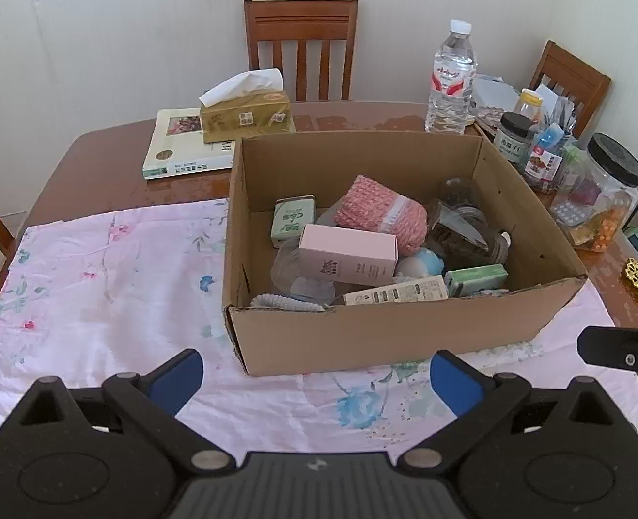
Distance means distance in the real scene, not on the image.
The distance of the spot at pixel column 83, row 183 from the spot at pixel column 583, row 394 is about 0.620 metres.
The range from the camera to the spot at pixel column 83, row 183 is 0.476 metres.
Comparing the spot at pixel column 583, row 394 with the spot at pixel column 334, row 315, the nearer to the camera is the spot at pixel column 583, row 394.
